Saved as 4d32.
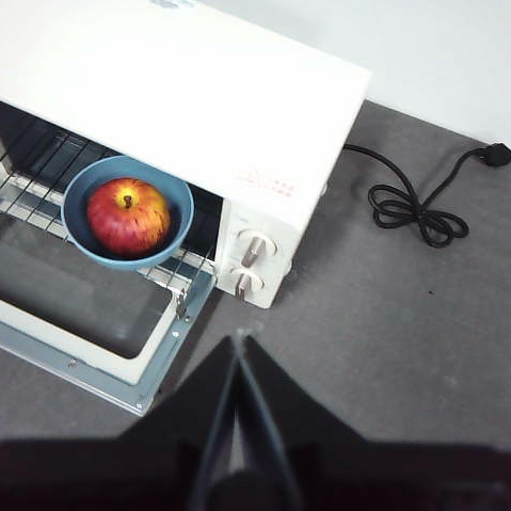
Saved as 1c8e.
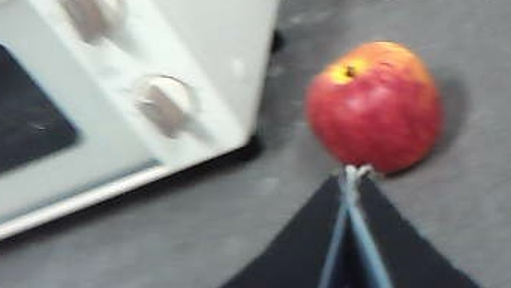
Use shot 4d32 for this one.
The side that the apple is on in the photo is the left.
